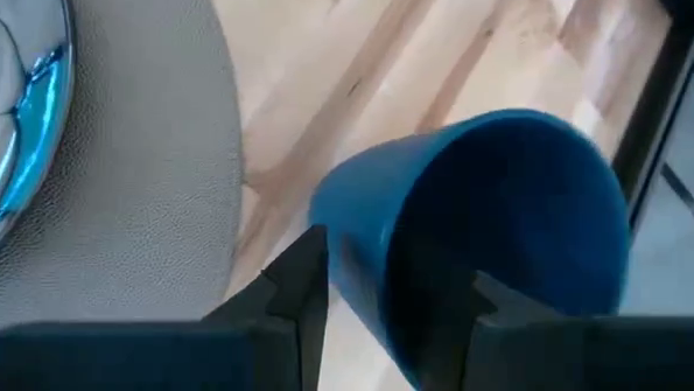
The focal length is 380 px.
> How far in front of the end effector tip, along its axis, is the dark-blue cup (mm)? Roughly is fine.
The dark-blue cup is 39 mm ahead.
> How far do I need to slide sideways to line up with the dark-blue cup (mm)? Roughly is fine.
55 mm to the right, roughly.
